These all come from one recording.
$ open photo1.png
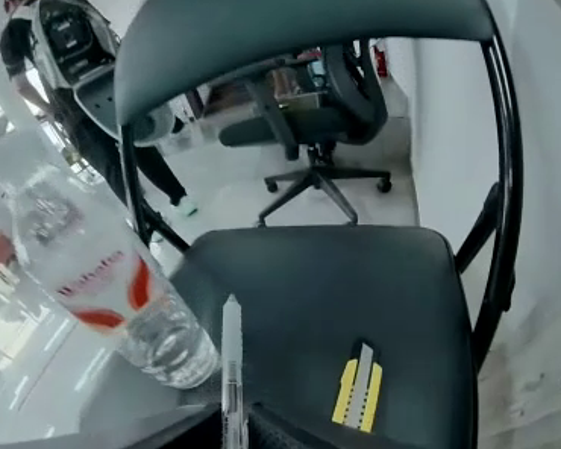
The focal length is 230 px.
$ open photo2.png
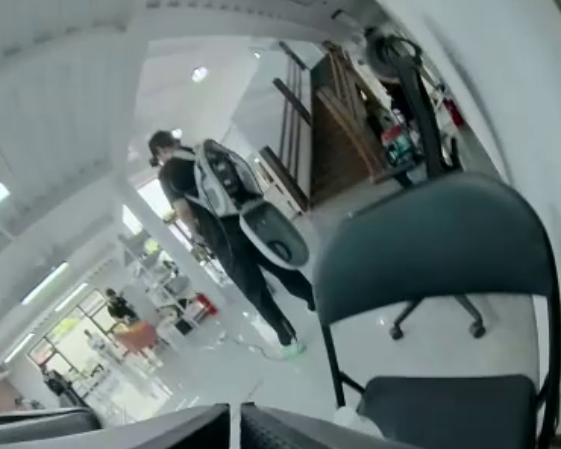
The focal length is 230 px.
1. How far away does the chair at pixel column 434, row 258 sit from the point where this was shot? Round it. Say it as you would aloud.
thirty-five centimetres
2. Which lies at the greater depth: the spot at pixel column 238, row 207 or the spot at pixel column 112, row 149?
the spot at pixel column 112, row 149
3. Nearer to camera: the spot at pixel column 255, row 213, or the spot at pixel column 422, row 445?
the spot at pixel column 422, row 445
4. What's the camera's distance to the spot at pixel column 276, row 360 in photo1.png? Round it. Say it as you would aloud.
eighteen centimetres
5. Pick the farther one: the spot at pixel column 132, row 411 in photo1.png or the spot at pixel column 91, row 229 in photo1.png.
the spot at pixel column 132, row 411 in photo1.png
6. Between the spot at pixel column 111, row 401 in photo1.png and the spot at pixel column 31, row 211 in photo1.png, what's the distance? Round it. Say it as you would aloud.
twenty-three centimetres
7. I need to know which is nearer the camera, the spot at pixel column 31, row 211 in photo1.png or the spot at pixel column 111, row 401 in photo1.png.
the spot at pixel column 31, row 211 in photo1.png
